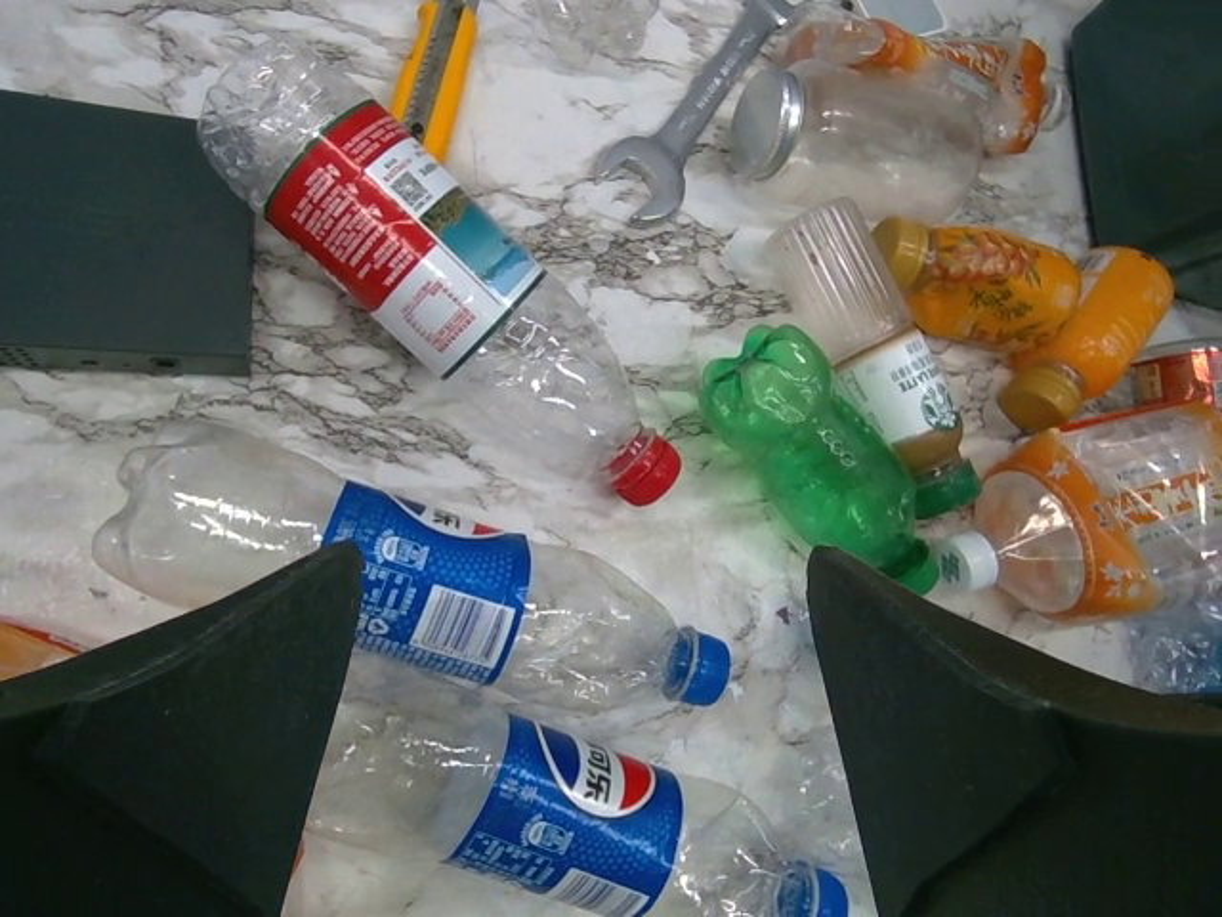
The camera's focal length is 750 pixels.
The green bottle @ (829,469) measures 6 centimetres across.
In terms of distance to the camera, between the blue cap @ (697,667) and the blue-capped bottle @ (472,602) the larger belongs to the blue cap.
